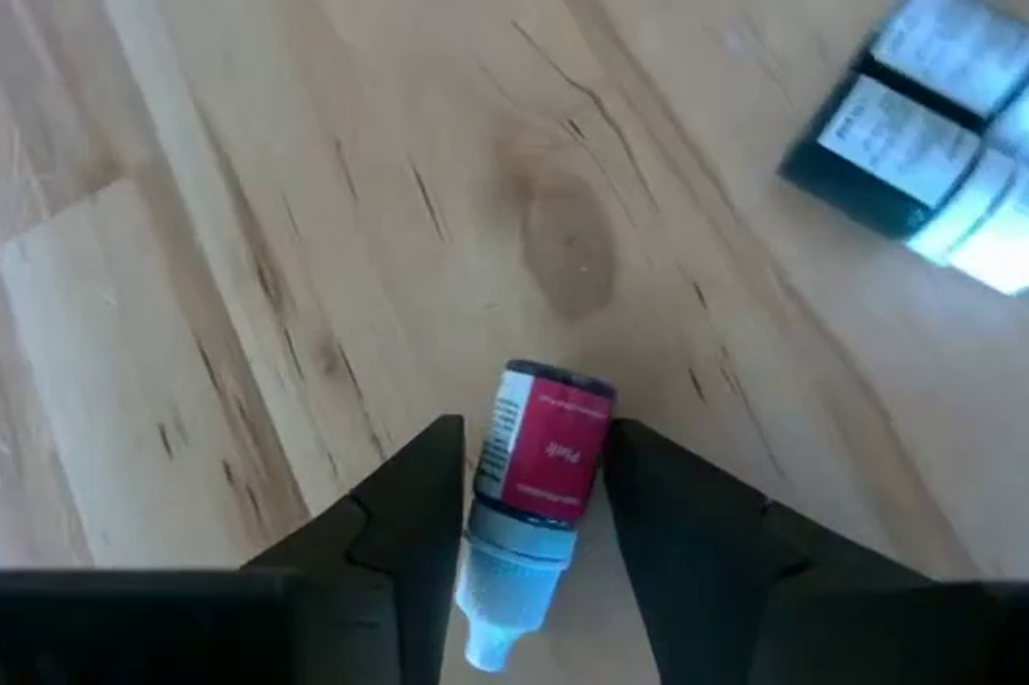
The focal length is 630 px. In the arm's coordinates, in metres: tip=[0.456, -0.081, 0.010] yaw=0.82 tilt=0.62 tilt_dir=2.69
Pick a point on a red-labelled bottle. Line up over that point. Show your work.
Red-labelled bottle: pixel (534, 496)
Spot straight below the gripper: (549, 451)
Gap right in the image ~ 0.000 m
Gap up in the image ~ -0.008 m
Image right, in the arm's axes = (cos(yaw), sin(yaw)) = (cos(0.82), sin(0.82)) = (0.682, 0.731)
Image up, in the arm's axes = (-sin(yaw), cos(yaw)) = (-0.731, 0.682)
Move = gap right * image right + gap up * image up = 0.000 * (0.682, 0.731) + (-0.008) * (-0.731, 0.682) = (0.006, -0.005) m
Goal = tip + move = (0.456, -0.081) + (0.006, -0.005) = (0.462, -0.086) m
Distance to move = sqrt(0.006**2 + (-0.005)**2) = 0.008 m
Lined up to begin with (within 0.02 m)? 0.008 < 0.02, so yes
